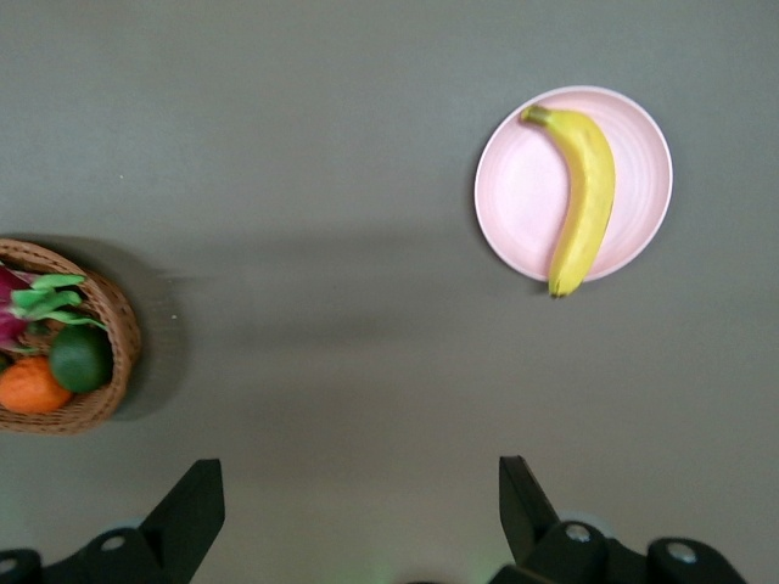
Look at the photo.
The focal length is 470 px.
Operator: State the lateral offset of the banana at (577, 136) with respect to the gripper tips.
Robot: right by 19.2 cm
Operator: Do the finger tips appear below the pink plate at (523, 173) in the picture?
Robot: yes
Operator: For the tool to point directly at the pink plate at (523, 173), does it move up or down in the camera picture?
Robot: up
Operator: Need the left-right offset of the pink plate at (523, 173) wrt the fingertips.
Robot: right by 15.3 cm
